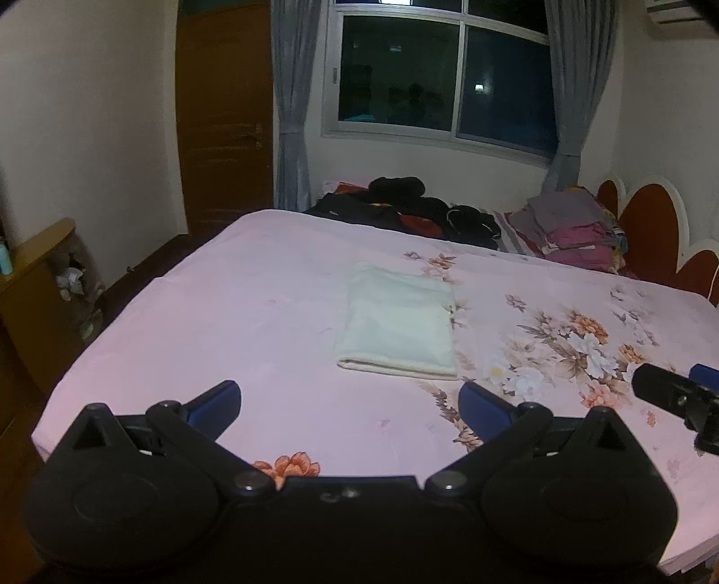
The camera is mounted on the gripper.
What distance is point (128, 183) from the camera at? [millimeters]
The camera is 1910 millimeters from point (128, 183).
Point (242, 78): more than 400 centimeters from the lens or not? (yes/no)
no
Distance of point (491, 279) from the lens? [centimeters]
The camera is 74.6 centimeters from point (491, 279).
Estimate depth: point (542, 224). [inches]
It's about 65.7 inches away.
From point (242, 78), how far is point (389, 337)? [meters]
Around 2.261 meters.
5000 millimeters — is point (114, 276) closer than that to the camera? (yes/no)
yes
